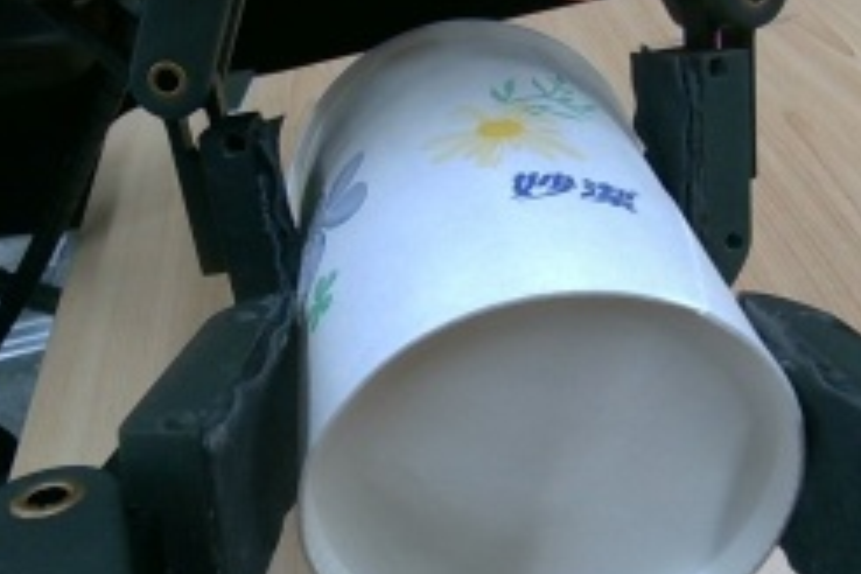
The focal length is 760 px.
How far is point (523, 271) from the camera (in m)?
0.070
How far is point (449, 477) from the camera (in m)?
0.078
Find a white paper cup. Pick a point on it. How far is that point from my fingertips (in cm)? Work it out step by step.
Where the fingertips would meet: pixel (513, 352), depth ≈ 11.2 cm
White paper cup: pixel (551, 481), depth ≈ 7.9 cm
Ahead = object depth − fingertip depth = 7.9 − 11.2 = -3.3 cm
Right of the fingertips ≈ 0.1 cm
Down from the fingertips ≈ 1.1 cm
Total distance = √(ahead² + right² + down²) = √((-3.3)² + 0.1² + 1.1²) = 3.5 cm
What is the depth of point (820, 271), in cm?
28.7
